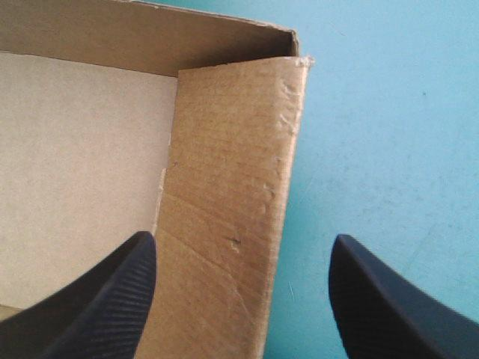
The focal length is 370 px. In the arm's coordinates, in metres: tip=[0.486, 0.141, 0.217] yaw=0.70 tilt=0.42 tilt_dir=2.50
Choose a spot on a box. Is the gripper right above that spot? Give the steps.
Box: pixel (150, 116)
Spot straight below the gripper: (258, 218)
Gap right in the picture ~ -0.075 m
Gap up in the picture ~ 0.069 m
Picture right, in the arm's axes = (cos(yaw), sin(yaw)) = (cos(0.70), sin(0.70)) = (0.765, 0.644)
Picture up, in the arm's axes = (-sin(yaw), cos(yaw)) = (-0.644, 0.765)
Move = gap right * picture right + gap up * picture up = -0.075 * (0.765, 0.644) + 0.069 * (-0.644, 0.765) = (-0.102, 0.004) m
New position = tip + move = (0.486, 0.141) + (-0.102, 0.004) = (0.384, 0.145) m
Distance to move = sqrt((-0.102)**2 + 0.004**2) = 0.102 m
Lined up (within 0.02 m)? 0.102 >= 0.02, so no
